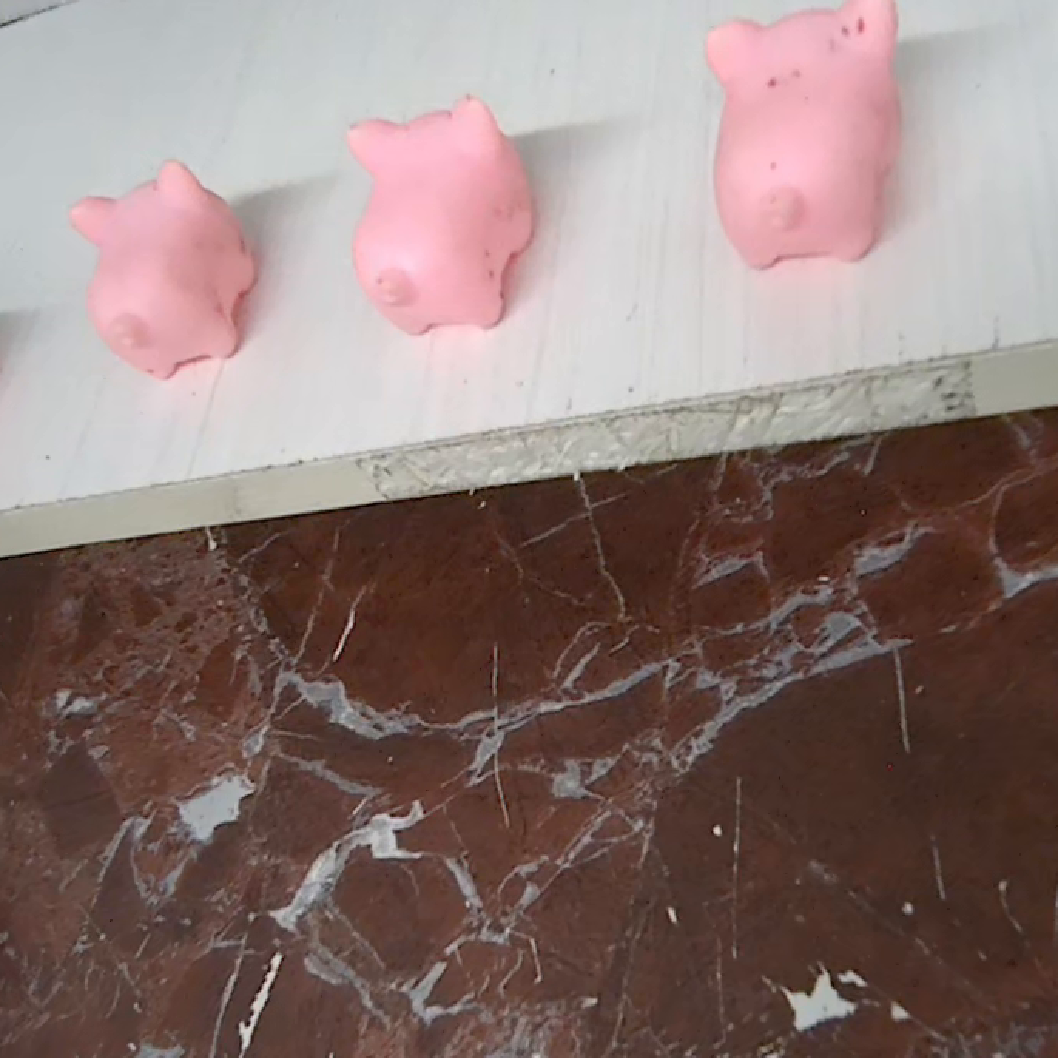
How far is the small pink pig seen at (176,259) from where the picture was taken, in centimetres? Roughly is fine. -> Roughly 22 cm.
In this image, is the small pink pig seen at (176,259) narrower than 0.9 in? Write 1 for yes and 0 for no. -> 0
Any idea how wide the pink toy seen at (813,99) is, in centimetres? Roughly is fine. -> Roughly 3 cm.
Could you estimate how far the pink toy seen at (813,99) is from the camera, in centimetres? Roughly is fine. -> Roughly 17 cm.
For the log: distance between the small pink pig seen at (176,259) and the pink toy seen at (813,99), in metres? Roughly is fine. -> Roughly 0.13 m.
